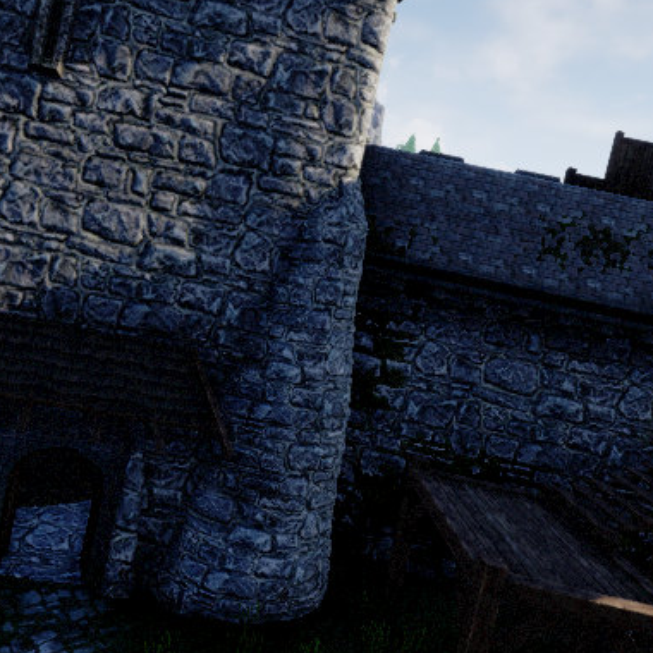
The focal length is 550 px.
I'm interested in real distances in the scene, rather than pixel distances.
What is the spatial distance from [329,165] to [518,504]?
26.5 feet

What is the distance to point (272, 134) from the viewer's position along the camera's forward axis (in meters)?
10.8

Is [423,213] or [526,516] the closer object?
[526,516]

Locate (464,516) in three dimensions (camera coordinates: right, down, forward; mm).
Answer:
(2460, 3460, 11407)

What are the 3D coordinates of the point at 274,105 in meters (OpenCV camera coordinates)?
(-1.07, -4.49, 10.66)

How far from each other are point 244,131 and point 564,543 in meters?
9.78

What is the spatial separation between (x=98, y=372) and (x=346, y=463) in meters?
6.93

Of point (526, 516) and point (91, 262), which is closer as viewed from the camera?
point (91, 262)

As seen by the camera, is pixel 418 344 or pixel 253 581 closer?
pixel 253 581

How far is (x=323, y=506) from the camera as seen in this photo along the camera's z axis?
477 inches

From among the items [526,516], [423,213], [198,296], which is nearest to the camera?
[198,296]

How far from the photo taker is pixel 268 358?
1126cm

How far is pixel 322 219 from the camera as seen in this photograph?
11.3 metres

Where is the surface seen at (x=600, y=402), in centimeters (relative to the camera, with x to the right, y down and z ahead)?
(649, 172, 1501)

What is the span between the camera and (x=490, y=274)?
1369 centimetres

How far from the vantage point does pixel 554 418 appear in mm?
14950

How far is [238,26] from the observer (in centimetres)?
1016

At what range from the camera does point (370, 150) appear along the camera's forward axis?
508 inches

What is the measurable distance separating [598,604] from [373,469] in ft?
19.3

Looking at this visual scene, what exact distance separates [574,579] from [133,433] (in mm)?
8058

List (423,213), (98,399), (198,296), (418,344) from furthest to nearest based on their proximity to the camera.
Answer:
(418,344) > (423,213) > (198,296) > (98,399)

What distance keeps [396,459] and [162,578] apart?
6.19m

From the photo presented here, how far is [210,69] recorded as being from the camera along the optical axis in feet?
33.4
